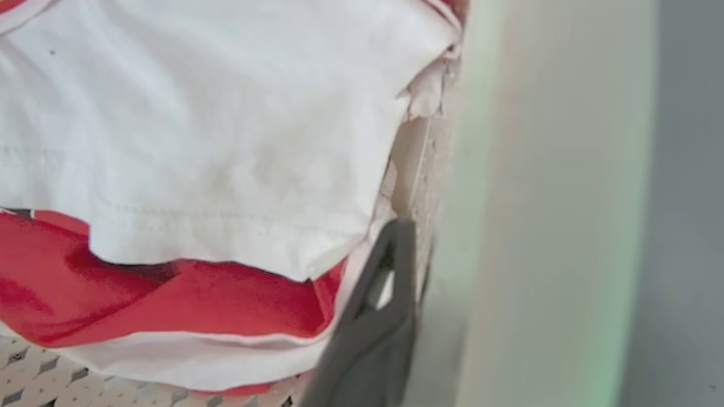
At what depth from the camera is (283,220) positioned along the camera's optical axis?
6.85 inches

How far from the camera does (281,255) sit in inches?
6.89

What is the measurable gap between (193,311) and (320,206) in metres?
0.052

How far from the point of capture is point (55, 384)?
0.210 metres

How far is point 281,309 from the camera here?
0.592 ft

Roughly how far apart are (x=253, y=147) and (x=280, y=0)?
0.138ft

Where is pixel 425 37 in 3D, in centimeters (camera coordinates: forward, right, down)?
(15.1, 1.7, -4.4)

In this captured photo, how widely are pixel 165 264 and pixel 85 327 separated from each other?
32mm

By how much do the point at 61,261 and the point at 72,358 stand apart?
0.034 m

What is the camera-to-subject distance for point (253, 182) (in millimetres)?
175

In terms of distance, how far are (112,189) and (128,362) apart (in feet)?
0.191

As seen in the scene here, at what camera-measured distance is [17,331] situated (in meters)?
0.203

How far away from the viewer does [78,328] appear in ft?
0.650

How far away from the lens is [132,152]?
0.584 ft

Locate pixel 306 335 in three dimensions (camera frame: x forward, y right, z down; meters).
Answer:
(0.179, -0.016, 0.040)

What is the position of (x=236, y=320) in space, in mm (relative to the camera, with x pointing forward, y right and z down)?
(180, -38, 35)

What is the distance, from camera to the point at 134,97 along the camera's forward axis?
0.175 metres
